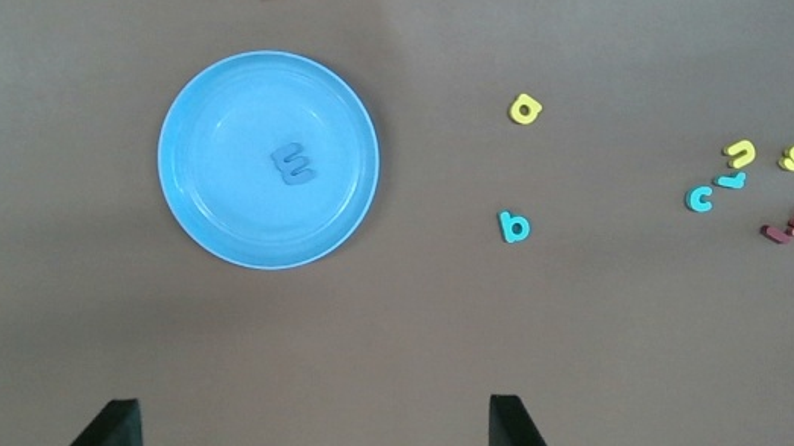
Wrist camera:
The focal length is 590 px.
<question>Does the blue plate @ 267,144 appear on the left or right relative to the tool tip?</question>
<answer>Left</answer>
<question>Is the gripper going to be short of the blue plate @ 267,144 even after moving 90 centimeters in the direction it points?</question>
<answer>No</answer>
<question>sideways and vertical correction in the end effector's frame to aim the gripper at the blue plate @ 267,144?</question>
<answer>Left 7.1 centimeters, up 6.6 centimeters</answer>
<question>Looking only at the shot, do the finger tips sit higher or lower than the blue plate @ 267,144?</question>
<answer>Lower</answer>
